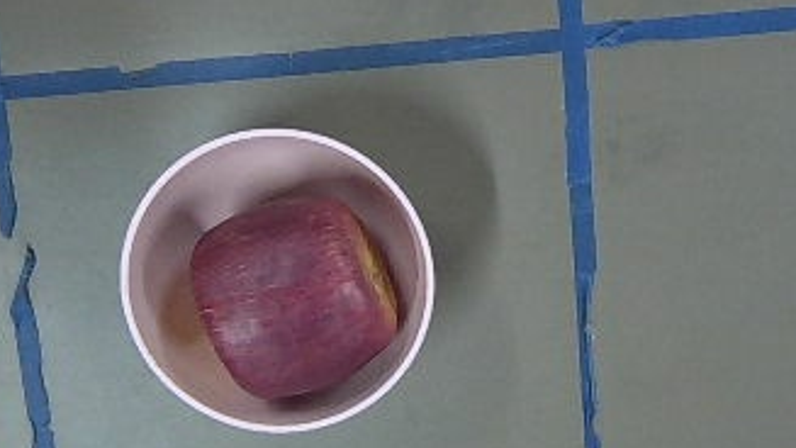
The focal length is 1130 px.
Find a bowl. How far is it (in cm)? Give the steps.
Pixel: (242, 169)
Edges: (120, 281), (434, 281)
Size in pixels = 434 − 120 = 314 px
Real size ≈ 11.9 cm
Distance from the camera = focal length × real size ÷ size in pixels = 1130 × 11.9 ÷ 314 = 42.8 cm
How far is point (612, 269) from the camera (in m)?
0.489
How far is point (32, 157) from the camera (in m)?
0.475
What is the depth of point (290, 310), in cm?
42.9
